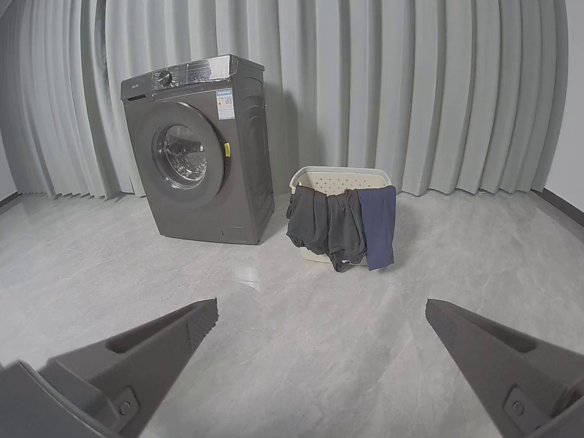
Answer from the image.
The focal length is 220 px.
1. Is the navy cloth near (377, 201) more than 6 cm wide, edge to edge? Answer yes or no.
Yes
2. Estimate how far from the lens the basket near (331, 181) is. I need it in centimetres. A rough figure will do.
101 cm
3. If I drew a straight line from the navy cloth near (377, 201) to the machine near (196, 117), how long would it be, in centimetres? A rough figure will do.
72 cm
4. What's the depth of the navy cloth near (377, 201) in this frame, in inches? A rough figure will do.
28 in
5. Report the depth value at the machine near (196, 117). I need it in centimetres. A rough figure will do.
74 cm
